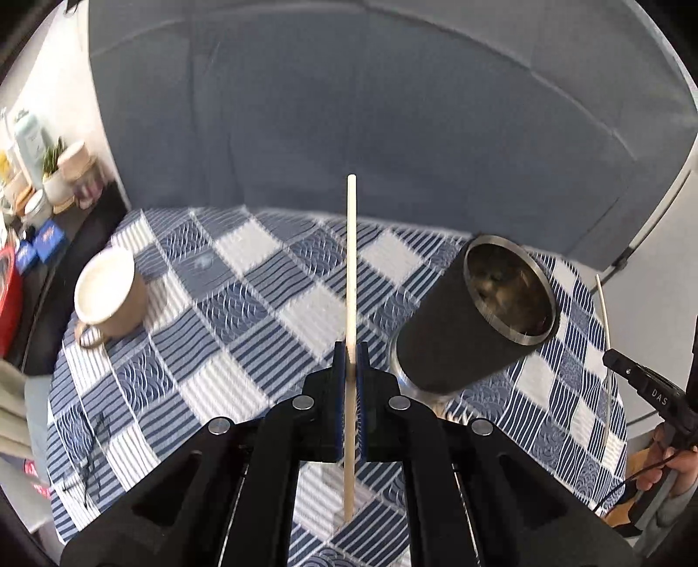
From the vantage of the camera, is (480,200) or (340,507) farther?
(480,200)

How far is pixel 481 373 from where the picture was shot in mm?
189

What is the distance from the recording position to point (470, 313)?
0.167 meters

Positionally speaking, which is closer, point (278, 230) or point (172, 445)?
point (172, 445)

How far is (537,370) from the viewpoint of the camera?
0.321 m

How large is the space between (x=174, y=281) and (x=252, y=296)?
0.380 feet

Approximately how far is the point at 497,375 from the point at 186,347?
1.287 feet

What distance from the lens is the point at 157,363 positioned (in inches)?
9.54

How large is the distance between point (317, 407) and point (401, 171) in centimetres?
34.2

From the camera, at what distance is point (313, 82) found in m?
0.236

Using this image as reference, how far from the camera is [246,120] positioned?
27.0 centimetres

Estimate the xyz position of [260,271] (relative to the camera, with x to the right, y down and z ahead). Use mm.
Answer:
(-114, -17, 339)

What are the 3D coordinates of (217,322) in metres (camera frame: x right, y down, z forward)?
(-0.153, 0.044, 0.288)

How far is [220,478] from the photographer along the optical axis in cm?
4.9

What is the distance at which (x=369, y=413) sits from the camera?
0.074 metres

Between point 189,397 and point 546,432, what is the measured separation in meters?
0.469

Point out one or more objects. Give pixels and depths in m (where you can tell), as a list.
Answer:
- black cylindrical holder [476, 323]: 0.165 m
- grey sofa [393, 131]: 0.292 m
- wooden chopstick [351, 271]
- cluttered shelf [35, 192]
- tan mug [109, 297]

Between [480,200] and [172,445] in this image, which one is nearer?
[172,445]
